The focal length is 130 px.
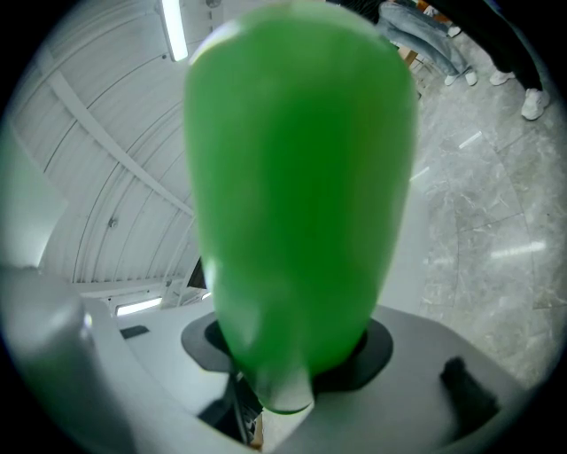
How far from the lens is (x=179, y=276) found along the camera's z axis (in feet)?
10.067

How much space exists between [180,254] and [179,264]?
0.362 metres

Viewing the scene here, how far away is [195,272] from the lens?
12.158ft

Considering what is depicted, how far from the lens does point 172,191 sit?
1.953 metres

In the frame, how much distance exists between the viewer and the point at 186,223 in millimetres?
2685

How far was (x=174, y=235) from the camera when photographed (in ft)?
8.034

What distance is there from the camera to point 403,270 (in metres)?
0.536

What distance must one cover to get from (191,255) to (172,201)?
1.992 metres

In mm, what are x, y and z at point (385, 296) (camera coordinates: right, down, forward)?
(453, 318, 486)

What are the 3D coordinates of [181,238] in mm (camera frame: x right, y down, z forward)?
(-2458, 283, 2655)

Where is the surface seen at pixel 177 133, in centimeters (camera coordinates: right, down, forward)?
(-165.1, -142.1, 144.8)

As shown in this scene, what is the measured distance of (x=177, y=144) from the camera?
1561 millimetres

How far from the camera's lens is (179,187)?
6.837 ft

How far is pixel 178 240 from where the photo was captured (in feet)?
8.556
